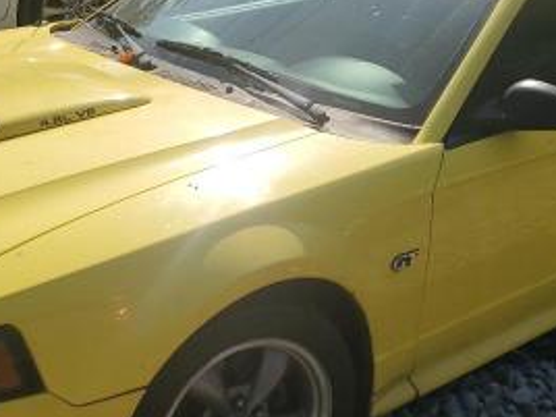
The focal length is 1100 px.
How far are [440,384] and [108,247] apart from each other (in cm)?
129

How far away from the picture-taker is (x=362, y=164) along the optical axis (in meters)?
2.83

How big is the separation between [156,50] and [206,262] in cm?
121

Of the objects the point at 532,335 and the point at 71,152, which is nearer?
the point at 71,152

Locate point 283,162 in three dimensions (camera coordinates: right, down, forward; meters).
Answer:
(0.01, -0.12, 2.78)

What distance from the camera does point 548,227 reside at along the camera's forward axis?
3.39m

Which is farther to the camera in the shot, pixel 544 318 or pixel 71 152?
pixel 544 318

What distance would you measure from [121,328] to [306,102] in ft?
3.21

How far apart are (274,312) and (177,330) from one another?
32 centimetres

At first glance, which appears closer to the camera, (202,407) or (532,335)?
(202,407)

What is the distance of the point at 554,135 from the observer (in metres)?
3.29

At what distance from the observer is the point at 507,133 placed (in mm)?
3135

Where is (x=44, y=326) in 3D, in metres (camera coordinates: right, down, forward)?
(-0.49, 0.25, 2.29)

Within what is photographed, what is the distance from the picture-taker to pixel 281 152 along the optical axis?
2.82m

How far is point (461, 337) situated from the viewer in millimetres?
3301

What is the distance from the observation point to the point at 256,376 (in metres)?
2.82

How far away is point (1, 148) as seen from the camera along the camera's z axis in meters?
2.80

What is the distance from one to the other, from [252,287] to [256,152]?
41 cm

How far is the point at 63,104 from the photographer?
3.00m

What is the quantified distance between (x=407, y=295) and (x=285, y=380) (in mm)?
410

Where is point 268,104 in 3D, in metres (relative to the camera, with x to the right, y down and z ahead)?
(-0.03, -0.29, 3.08)
